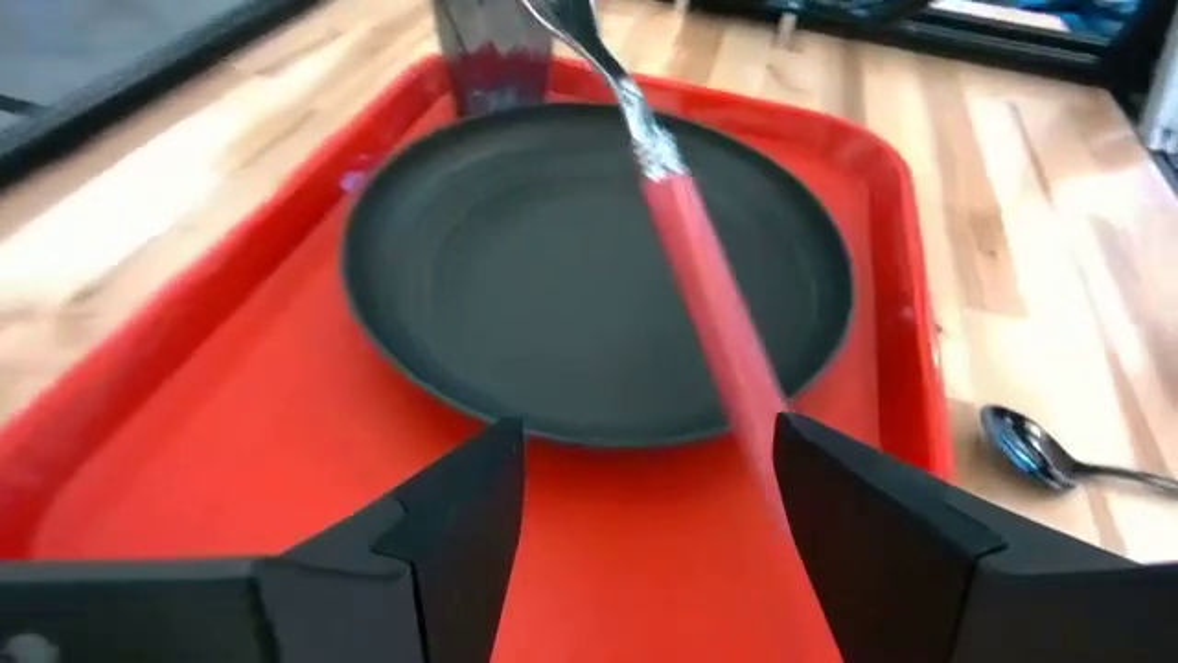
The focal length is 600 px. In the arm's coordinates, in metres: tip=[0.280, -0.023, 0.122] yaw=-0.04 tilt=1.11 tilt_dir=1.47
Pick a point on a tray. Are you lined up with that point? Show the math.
Tray: pixel (234, 422)
Where the gripper would land if lowered straight down: (580, 652)
Gap right in the image ≈ -0.148 m
Gap up in the image ≈ 0.083 m
Image right, in the arm's axes = (cos(yaw), sin(yaw)) = (cos(-0.04), sin(-0.04)) = (0.999, -0.040)
Image up, in the arm's axes = (-sin(yaw), cos(yaw)) = (0.040, 0.999)
Move = gap right * image right + gap up * image up = -0.148 * (0.999, -0.040) + 0.083 * (0.040, 0.999) = (-0.145, 0.089) m
Target = tip + move = (0.280, -0.023) + (-0.145, 0.089) = (0.135, 0.066) m
Length of the move = sqrt((-0.145)^2 + 0.089^2) = 0.170 m
Lined up (within 0.02 m)? 0.170 >= 0.02, so no
